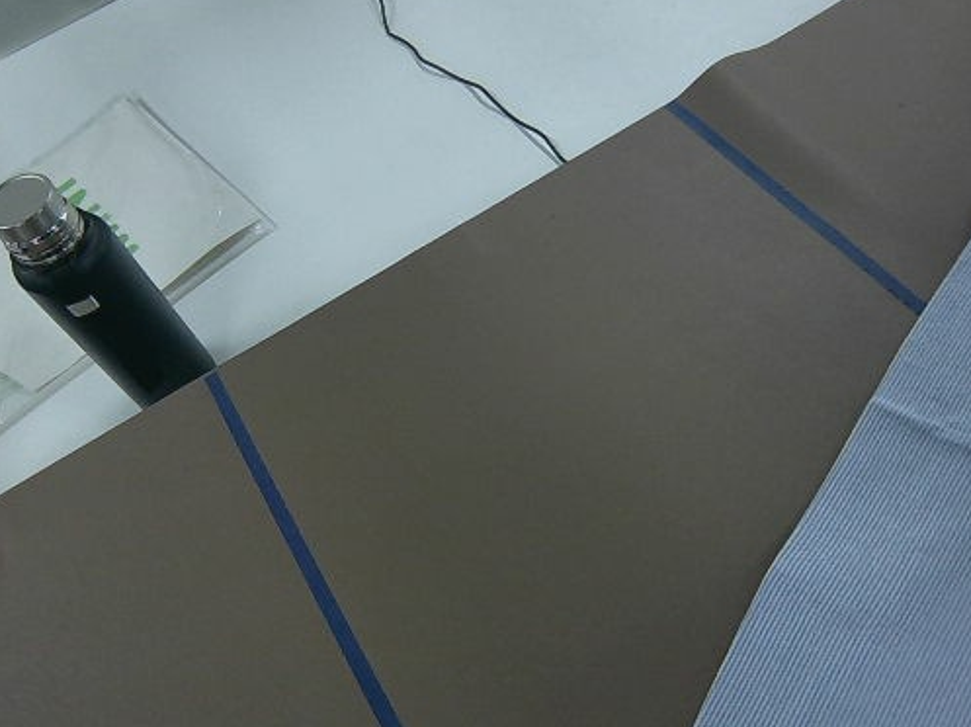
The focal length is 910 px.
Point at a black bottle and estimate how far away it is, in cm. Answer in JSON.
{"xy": [69, 260], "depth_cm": 59.6}
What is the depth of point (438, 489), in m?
0.559
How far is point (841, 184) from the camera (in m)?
0.629
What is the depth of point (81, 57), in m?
1.044
